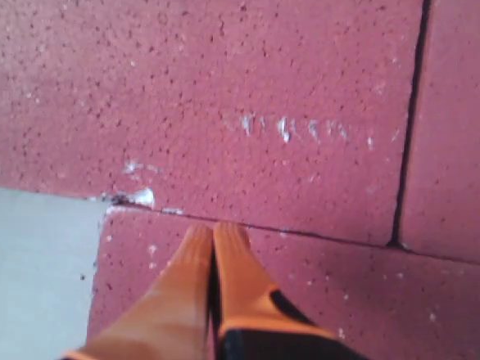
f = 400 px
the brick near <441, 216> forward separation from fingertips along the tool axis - 43 millimeters
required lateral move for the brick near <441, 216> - Right
